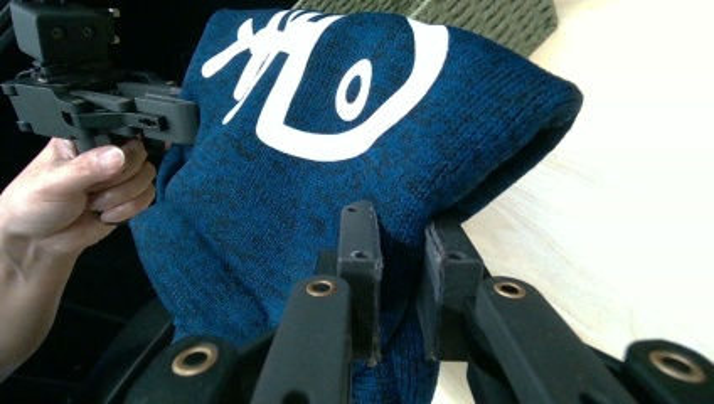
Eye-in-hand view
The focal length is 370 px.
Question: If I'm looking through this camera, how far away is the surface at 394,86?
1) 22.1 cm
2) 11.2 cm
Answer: 2) 11.2 cm

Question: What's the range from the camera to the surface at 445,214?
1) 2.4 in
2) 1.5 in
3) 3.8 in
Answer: 3) 3.8 in

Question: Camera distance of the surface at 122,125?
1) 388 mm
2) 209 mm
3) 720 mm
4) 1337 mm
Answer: 2) 209 mm

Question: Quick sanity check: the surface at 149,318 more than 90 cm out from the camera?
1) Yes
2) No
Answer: 2) No

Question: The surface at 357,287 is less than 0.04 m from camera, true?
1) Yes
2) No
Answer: 2) No

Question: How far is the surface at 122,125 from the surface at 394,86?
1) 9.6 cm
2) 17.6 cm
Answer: 2) 17.6 cm

